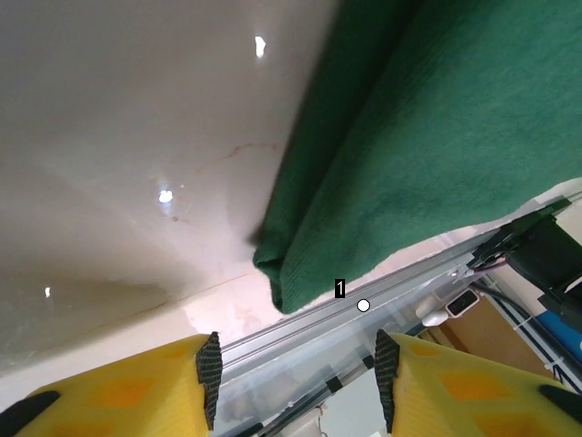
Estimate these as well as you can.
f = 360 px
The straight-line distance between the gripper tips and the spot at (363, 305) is 6.8 inches.
